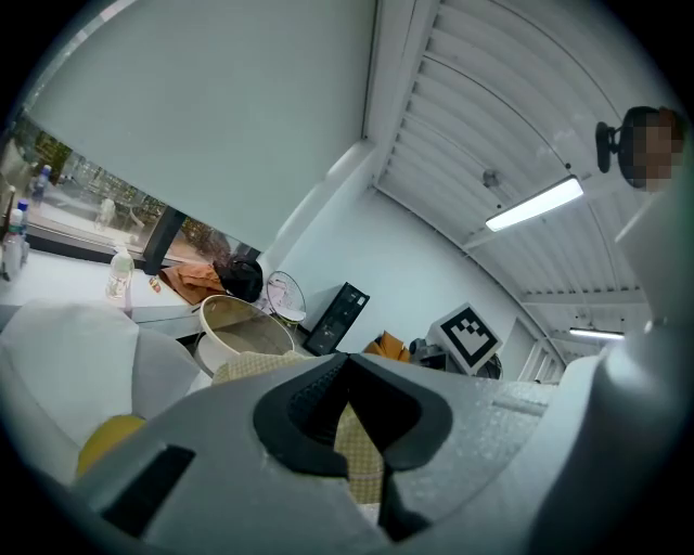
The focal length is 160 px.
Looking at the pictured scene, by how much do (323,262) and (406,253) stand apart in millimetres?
1418

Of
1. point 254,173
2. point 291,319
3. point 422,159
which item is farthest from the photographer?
point 422,159

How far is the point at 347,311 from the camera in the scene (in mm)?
2189

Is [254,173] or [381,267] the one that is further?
[381,267]

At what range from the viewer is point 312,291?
262.8cm

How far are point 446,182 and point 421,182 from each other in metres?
0.425

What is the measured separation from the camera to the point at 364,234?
275.3 centimetres

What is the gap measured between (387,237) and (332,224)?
1.006 metres

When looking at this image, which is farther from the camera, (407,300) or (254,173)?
(407,300)

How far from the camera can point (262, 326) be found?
3.830 feet

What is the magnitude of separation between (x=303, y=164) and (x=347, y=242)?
1.603 m

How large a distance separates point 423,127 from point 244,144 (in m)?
1.945

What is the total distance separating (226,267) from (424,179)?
108.78 inches

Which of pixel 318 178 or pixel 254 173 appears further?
pixel 318 178

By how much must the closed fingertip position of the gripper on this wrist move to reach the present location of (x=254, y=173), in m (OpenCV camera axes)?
(-0.601, -0.682, 0.759)

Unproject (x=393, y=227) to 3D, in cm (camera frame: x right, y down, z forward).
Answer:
(80.3, -80.4, 278.6)

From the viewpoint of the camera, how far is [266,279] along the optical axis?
141.5 cm

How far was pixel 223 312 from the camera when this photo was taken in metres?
1.020

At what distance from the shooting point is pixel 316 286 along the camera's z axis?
8.653 ft

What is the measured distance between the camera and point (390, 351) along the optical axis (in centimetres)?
230.1

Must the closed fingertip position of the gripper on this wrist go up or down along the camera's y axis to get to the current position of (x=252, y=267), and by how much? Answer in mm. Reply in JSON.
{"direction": "up", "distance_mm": 96}

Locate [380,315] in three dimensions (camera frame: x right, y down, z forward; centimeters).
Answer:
(52.9, 71.2, 259.8)

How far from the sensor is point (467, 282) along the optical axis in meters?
2.707

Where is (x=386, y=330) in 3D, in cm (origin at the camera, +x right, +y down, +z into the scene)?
(63.9, 94.8, 256.8)

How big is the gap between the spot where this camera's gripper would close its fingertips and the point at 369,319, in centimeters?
259.9

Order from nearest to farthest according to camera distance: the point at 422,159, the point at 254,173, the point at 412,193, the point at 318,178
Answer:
the point at 254,173 → the point at 318,178 → the point at 422,159 → the point at 412,193

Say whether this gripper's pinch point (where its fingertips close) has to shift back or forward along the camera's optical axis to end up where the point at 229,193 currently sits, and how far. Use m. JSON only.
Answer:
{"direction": "forward", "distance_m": 0.685}
